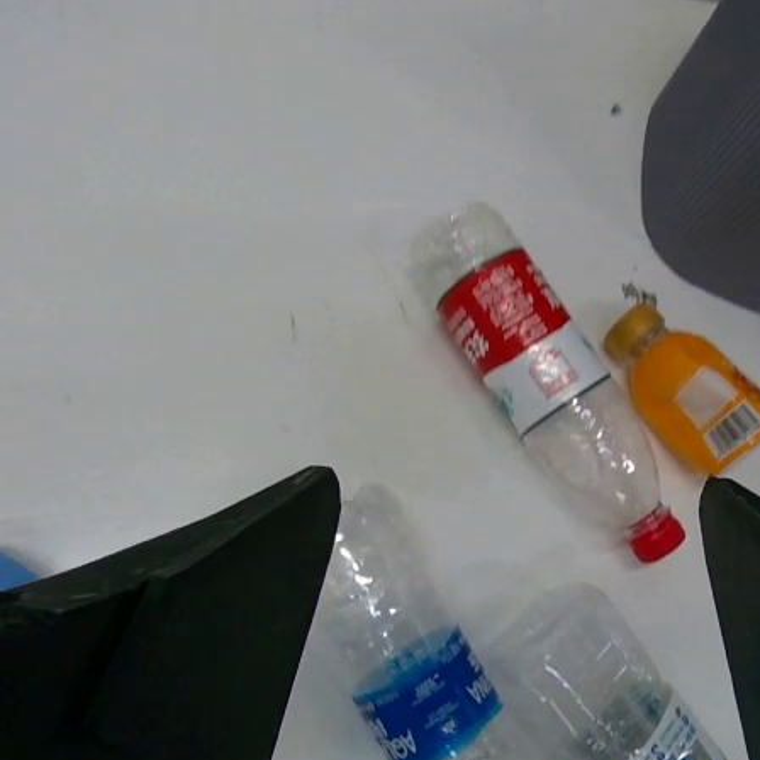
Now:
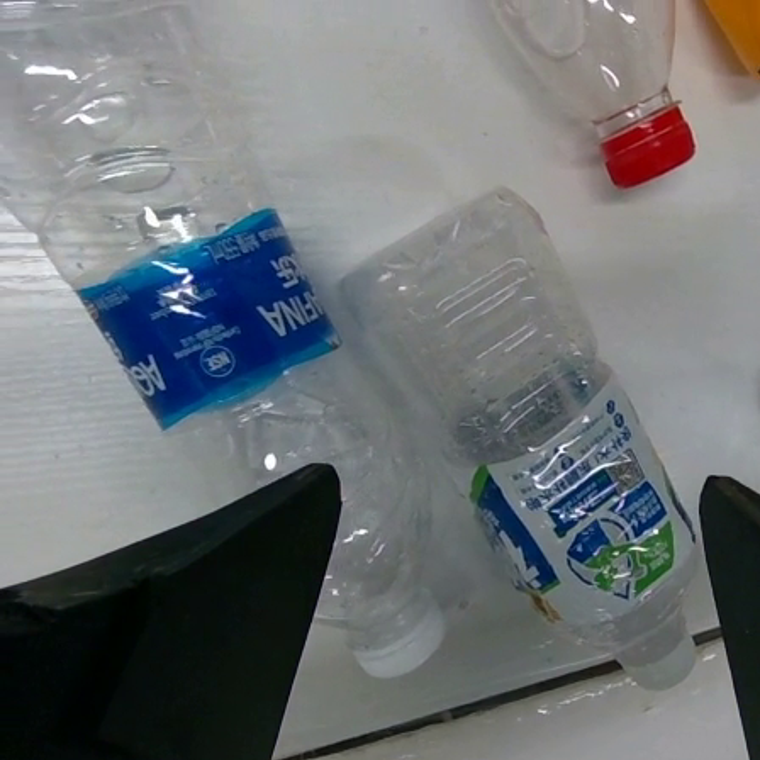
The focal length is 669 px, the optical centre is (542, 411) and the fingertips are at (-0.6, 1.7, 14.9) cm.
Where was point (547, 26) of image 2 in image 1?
[577, 473]
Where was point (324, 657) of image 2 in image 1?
out of view
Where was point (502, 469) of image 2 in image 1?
out of view
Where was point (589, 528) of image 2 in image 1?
out of view
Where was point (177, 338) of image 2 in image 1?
[426, 715]
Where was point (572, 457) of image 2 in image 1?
[663, 752]
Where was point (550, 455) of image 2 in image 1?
[649, 753]
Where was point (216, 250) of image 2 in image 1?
[443, 657]
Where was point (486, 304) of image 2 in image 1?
[589, 656]
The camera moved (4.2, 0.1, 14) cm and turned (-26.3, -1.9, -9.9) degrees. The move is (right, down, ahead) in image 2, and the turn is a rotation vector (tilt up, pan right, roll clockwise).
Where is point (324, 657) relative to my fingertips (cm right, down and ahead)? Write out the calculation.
Same point in image 1: out of view, so can't triangulate
Estimated depth ≈ 25.2 cm
Right of the camera = (x − centre x) × depth / focal length = (324 − 542) × 25.2 / 669 = -8.2 cm
Down from the camera = (y − centre y) × depth / focal length = (657 − 411) × 25.2 / 669 = 9.3 cm
Offset = (right, down, depth) − fingertips = (-8.2, 9.3, 25.2) − (-0.6, 1.7, 14.9) = (-7.6, 7.6, 10.3) cm
Would the fingertips close on that exact spot? no
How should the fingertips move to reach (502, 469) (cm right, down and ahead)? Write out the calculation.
Same point in image 1: out of view, so can't triangulate
Estimated depth ≈ 20.0 cm
Right of the camera = (x − centre x) × depth / focal length = (502 − 542) × 20.0 / 669 = -1.2 cm
Down from the camera = (y − centre y) × depth / focal length = (469 − 411) × 20.0 / 669 = 1.7 cm
Offset = (right, down, depth) − fingertips = (-1.2, 1.7, 20.0) − (-0.6, 1.7, 14.9) = (-0.6, 0.0, 5.1) cm
Would the fingertips close on that exact spot? no
